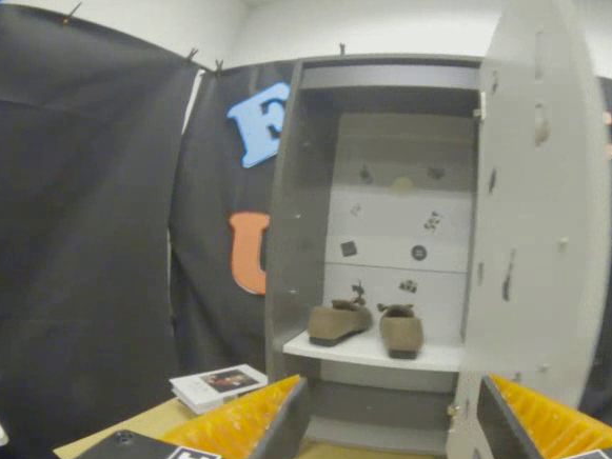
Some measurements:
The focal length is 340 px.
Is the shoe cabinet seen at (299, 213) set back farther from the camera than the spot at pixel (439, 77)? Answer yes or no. Yes.
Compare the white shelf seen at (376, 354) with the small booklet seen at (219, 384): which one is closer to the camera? The white shelf.
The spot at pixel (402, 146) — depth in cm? 79.4 centimetres.
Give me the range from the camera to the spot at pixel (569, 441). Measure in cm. 6.0 centimetres.
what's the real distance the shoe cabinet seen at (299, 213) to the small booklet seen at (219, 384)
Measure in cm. 55.0 centimetres.
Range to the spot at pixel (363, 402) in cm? 67.9 centimetres.
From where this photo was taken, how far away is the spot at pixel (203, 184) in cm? 121.7 centimetres.
